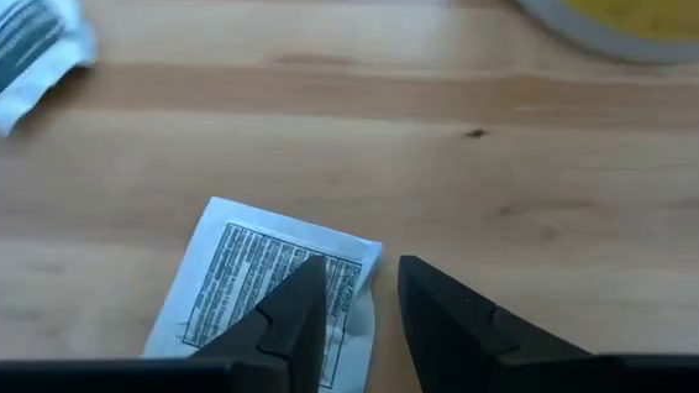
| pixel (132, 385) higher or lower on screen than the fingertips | lower |
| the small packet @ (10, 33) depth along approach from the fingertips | 5 cm |
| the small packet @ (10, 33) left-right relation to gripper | left |
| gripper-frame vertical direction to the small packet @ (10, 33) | up |
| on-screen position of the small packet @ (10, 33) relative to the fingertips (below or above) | above |
